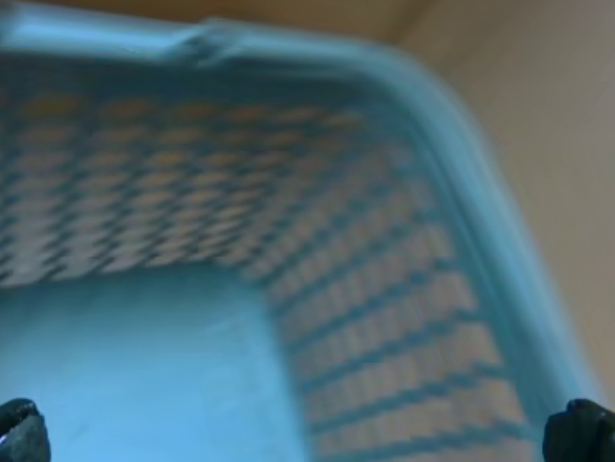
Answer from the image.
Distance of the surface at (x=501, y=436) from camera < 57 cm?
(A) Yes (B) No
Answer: (A)
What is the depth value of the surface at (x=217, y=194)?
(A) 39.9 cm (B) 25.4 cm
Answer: (A)
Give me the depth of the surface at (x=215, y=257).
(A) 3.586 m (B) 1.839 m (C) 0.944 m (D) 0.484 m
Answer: (D)
